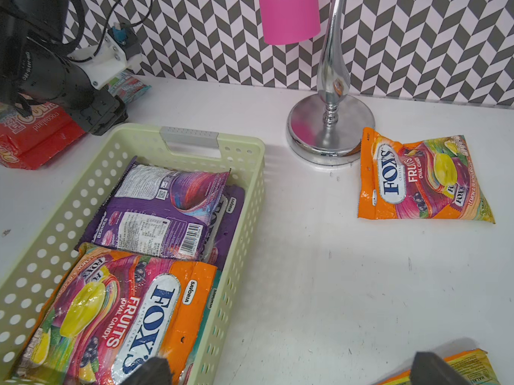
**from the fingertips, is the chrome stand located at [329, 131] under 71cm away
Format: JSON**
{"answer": true}

